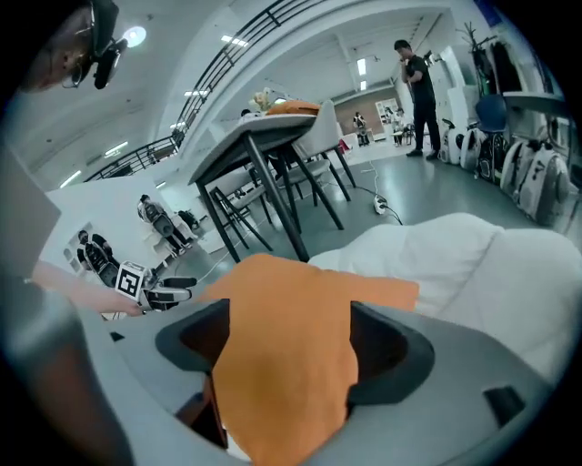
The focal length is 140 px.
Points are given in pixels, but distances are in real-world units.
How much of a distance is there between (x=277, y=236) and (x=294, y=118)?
0.900 m

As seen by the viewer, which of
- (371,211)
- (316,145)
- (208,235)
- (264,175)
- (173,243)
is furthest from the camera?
(173,243)

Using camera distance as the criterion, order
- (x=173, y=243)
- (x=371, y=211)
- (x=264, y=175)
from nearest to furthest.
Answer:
1. (x=264, y=175)
2. (x=371, y=211)
3. (x=173, y=243)

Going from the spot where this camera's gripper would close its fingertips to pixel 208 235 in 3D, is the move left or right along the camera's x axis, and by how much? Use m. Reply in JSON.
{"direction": "left", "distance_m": 1.074}

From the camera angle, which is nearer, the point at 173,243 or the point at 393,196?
the point at 393,196

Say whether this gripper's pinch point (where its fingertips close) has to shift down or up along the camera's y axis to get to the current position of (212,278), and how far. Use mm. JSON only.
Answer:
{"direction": "down", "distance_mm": 336}

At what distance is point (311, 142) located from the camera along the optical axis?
24.50 inches

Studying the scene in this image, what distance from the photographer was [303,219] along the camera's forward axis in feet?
4.093

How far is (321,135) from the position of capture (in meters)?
0.620

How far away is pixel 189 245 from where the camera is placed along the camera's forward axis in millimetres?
2553

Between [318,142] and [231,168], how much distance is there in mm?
615

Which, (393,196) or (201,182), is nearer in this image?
(201,182)

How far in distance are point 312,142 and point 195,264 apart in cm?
188.0

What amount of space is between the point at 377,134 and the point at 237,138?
754.6 cm

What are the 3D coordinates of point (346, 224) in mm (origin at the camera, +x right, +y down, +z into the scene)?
(400, -75, 909)

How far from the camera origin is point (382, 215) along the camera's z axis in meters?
0.812

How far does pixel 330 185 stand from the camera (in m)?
1.721

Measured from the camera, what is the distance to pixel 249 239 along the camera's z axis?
1431 mm

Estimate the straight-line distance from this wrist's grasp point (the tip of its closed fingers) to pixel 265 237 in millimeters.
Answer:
1233

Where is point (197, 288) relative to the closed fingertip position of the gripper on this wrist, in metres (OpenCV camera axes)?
(-0.817, 0.433, 0.958)

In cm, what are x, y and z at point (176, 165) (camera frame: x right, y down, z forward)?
(-399.8, -249.6, 378.1)

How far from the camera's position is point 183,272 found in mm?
1582

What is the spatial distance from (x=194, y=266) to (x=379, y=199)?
214.3 centimetres

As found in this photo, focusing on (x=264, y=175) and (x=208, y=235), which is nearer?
(x=264, y=175)

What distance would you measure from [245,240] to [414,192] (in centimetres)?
162.7

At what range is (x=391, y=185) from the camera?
1066 mm

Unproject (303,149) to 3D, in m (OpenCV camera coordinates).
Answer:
(0.073, -0.442, 0.643)
